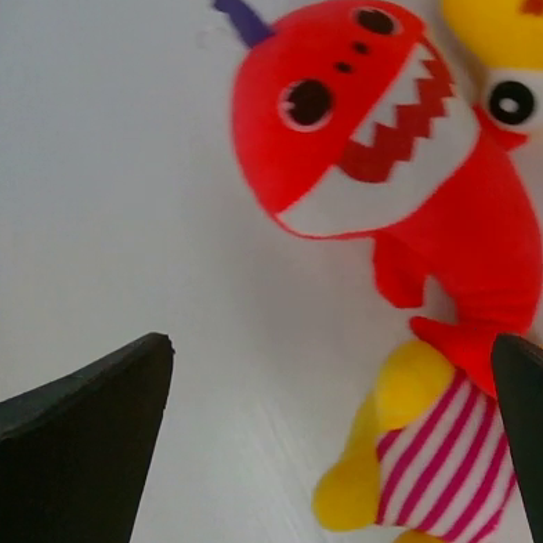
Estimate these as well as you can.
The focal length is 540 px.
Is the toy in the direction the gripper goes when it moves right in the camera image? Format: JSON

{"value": "yes"}

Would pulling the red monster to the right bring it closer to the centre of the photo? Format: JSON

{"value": "no"}

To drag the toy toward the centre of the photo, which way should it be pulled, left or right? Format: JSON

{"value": "left"}

